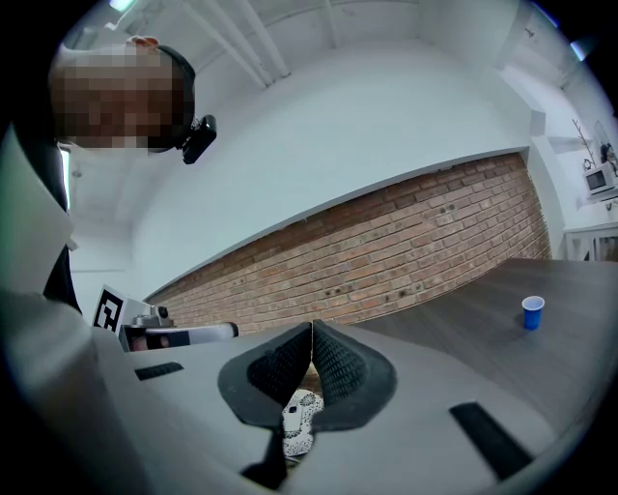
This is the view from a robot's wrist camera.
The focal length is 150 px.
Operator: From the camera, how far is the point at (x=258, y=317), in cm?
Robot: 101.7 cm.
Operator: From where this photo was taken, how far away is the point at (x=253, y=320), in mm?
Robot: 1031 mm.
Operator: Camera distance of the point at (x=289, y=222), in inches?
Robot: 34.1 in.
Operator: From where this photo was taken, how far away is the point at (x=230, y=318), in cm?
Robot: 110.9 cm.
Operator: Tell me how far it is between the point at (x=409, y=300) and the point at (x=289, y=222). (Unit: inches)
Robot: 33.2 in.
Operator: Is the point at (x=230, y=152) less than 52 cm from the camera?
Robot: No.
